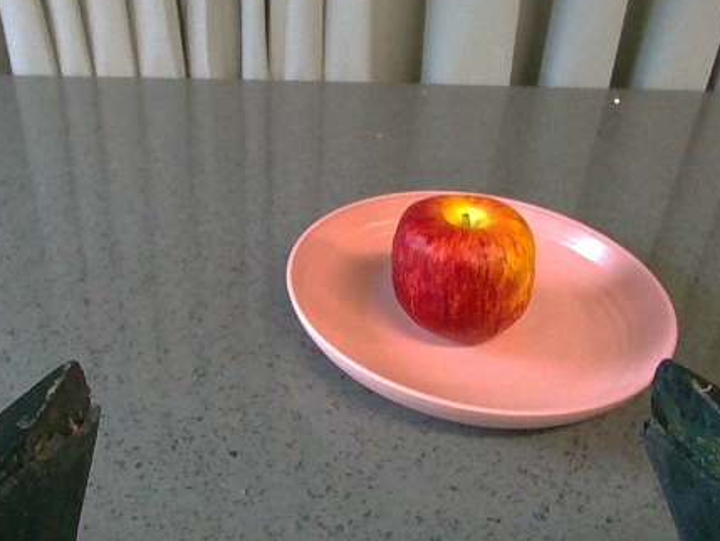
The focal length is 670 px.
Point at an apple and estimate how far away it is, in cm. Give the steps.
Pixel: (464, 252)
Endpoints: (463, 195), (463, 341)
Apparent span = 341 - 195 = 146 px
Physical span: about 7.2 cm
Distance from the camera = focal length * physical span / apparent span = 670 * 7.2 / 146 = 33.0 cm
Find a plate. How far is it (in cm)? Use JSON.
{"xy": [584, 350], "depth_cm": 33.4}
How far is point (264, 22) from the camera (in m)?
0.698
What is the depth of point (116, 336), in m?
0.345
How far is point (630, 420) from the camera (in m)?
0.299
